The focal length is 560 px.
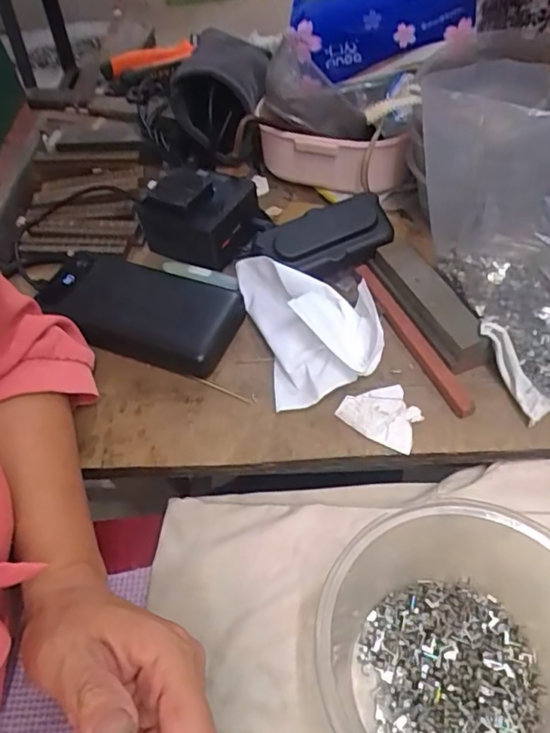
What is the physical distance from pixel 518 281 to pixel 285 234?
176 millimetres

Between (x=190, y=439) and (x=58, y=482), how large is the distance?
3.51 inches

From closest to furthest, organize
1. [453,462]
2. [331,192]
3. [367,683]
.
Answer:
[367,683] → [453,462] → [331,192]

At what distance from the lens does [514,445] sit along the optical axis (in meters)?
0.354

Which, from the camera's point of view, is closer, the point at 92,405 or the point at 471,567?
the point at 471,567

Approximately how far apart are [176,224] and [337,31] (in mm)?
206

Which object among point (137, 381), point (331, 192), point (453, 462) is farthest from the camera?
point (331, 192)

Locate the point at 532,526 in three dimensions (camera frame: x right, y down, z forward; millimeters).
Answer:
(131, 82, 284)

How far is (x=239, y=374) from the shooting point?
0.408 meters

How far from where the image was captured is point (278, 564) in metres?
0.340

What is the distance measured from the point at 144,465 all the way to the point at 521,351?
26.2cm

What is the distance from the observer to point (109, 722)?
19.2 cm

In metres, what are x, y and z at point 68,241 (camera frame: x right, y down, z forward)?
(-0.182, -0.110, 0.489)

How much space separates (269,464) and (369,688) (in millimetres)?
139

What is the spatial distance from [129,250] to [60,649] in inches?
13.87

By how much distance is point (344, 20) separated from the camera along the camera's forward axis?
1.478ft

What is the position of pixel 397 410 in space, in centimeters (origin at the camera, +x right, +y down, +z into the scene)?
(8.1, 2.9, 36.9)

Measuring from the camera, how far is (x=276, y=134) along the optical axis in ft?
1.601

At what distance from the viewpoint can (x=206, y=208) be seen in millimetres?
447

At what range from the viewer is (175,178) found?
449 mm

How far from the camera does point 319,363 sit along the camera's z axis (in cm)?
38.3

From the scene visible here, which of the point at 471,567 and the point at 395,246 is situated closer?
the point at 471,567

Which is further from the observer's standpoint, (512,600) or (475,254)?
(475,254)
